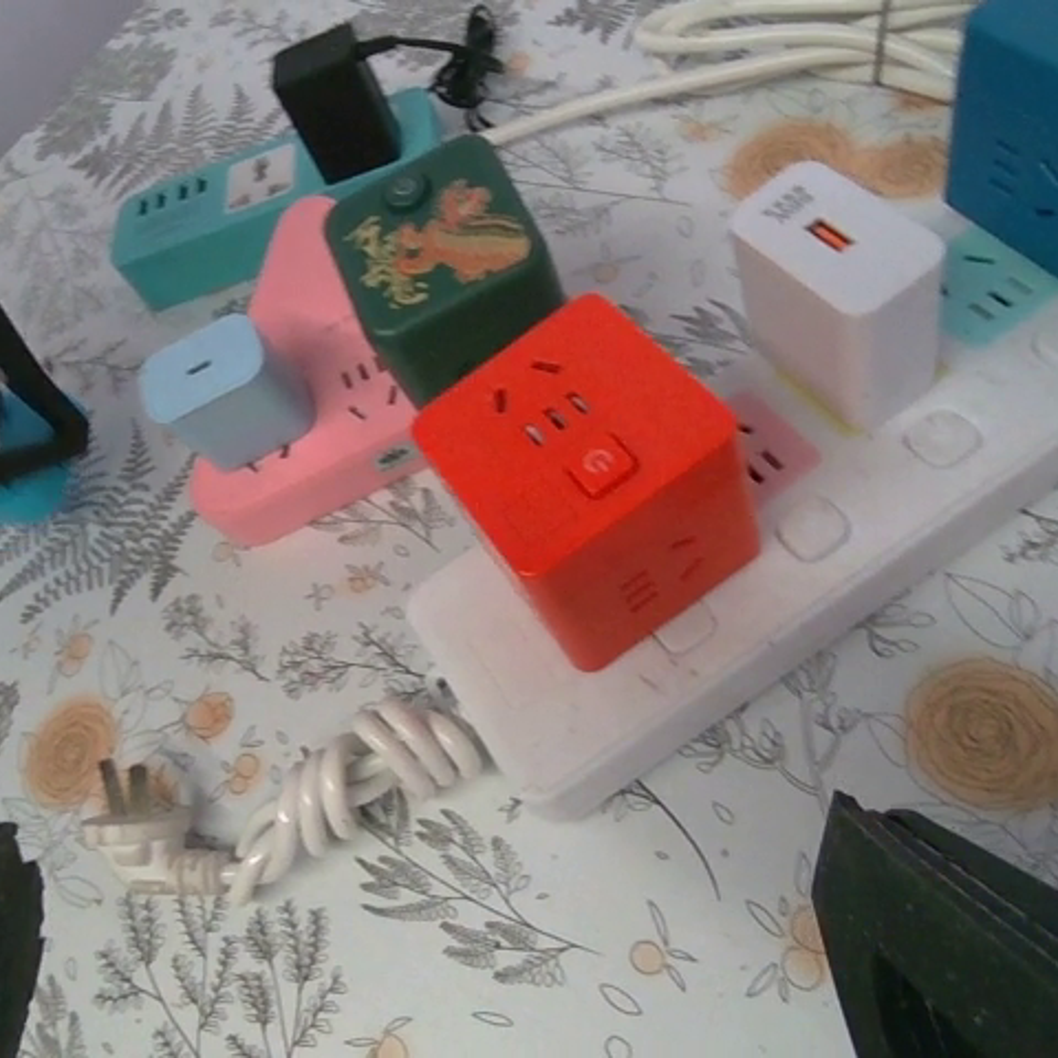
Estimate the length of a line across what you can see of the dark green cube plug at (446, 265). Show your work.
Real size ≈ 5.5 cm
Edge pixels: (358, 314), (532, 219)
Apparent size = √((532 - 358)² + (314 - 219)²) = 198 px
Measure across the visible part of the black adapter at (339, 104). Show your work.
Real size ≈ 3.7 cm
Edge pixels: (294, 125), (380, 86)
Apparent size = √((380 - 294)² + (125 - 86)²) = 94 px
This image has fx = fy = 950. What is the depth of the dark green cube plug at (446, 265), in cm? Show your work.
Distance = focal length × real size / apparent size = 950 × 5.5 / 198 = 26.4 cm
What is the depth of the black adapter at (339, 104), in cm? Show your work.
Distance = focal length × real size / apparent size = 950 × 3.7 / 94 = 37.4 cm
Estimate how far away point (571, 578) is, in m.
0.21
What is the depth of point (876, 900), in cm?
9.0
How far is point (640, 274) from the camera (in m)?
0.35
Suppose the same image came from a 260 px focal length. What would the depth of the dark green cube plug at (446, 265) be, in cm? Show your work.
Distance = focal length × real size / apparent size = 260 × 5.5 / 198 = 7.2 cm
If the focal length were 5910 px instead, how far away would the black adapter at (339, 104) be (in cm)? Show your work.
Distance = focal length × real size / apparent size = 5910 × 3.7 / 94 = 232.6 cm
